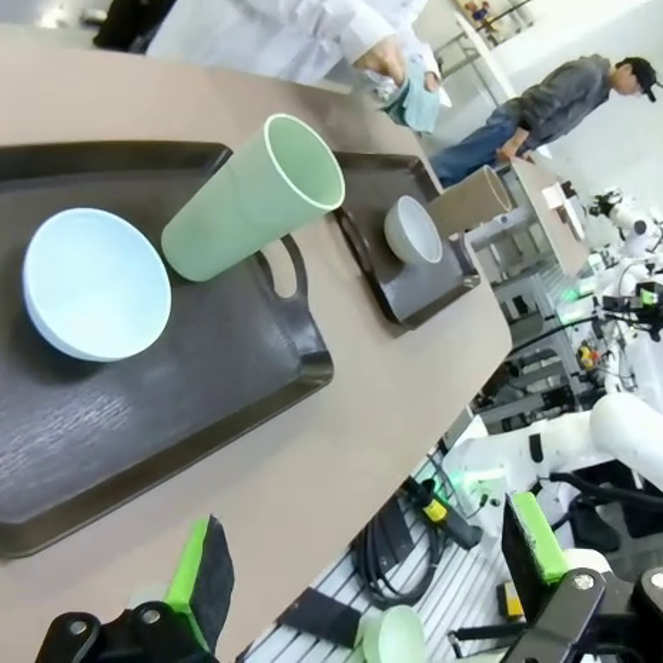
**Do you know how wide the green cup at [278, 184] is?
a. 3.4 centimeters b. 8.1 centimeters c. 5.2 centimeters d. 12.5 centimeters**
b.

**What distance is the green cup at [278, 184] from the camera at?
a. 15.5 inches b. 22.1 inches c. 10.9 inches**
a.

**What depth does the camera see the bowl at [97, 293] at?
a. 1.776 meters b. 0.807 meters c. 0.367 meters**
c.

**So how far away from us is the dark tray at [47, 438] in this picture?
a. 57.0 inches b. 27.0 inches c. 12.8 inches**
c.

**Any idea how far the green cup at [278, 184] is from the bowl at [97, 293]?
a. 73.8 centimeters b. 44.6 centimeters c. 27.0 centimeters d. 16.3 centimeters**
d.

